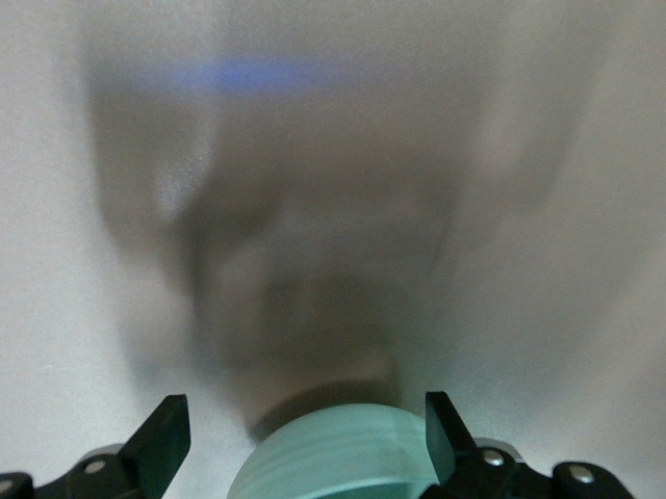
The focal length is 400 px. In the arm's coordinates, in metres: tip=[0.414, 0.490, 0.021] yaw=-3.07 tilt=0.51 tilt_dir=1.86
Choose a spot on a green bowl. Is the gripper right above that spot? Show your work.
Green bowl: at (333, 457)
Spot straight below the gripper: (305, 354)
Gap right in the picture ≈ 0.007 m
Gap up in the picture ≈ -0.014 m
Picture right, in the arm's axes = (cos(yaw), sin(yaw)) = (cos(-3.07), sin(-3.07)) = (-0.997, -0.072)
Picture up, in the arm's axes = (-sin(yaw), cos(yaw)) = (0.072, -0.997)
Move = gap right * picture right + gap up * picture up = 0.007 * (-0.997, -0.072) + (-0.014) * (0.072, -0.997) = (-0.008, 0.013) m
Target = tip + move = (0.414, 0.490) + (-0.008, 0.013) = (0.406, 0.503) m
Distance to move = sqrt((-0.008)^2 + 0.013^2) = 0.015 m
Lined up (within 0.02 m)? 0.015 < 0.02, so yes
